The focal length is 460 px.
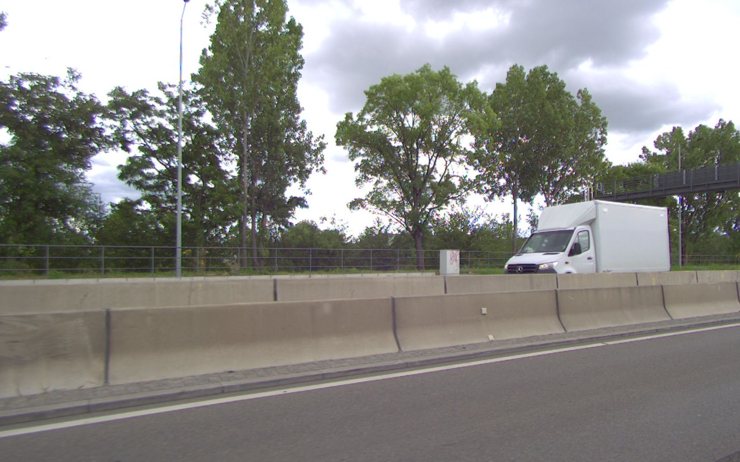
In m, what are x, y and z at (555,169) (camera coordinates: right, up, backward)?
(17.16, 5.45, -42.32)

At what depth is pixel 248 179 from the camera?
2711 centimetres

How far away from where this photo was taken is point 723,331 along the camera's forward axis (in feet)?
27.6

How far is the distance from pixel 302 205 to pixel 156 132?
962 cm

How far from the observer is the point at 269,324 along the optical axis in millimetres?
5566

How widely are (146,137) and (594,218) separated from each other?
893 inches

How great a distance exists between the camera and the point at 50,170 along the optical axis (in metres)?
21.5

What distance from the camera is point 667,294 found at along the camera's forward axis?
33.2 ft

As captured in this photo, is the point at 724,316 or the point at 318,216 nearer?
the point at 724,316

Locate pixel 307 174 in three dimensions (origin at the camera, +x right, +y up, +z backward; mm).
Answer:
(-4186, 3613, -30854)

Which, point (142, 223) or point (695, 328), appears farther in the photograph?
point (142, 223)

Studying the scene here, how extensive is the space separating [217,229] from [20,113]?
11.8 m

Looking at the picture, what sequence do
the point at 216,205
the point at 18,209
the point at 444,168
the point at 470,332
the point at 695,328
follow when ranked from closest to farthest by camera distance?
the point at 470,332 → the point at 695,328 → the point at 18,209 → the point at 216,205 → the point at 444,168

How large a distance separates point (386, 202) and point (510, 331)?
31521mm

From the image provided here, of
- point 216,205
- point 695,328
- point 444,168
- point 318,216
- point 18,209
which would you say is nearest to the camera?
point 695,328

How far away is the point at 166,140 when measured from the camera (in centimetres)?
2410

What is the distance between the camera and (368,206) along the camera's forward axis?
128ft

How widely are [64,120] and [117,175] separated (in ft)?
17.1

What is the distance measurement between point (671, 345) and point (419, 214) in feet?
91.5

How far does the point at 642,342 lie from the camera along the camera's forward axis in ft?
23.7

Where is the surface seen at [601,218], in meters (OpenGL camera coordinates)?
(7.58, 0.39, -14.87)

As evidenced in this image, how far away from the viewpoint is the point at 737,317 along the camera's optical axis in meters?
10.0
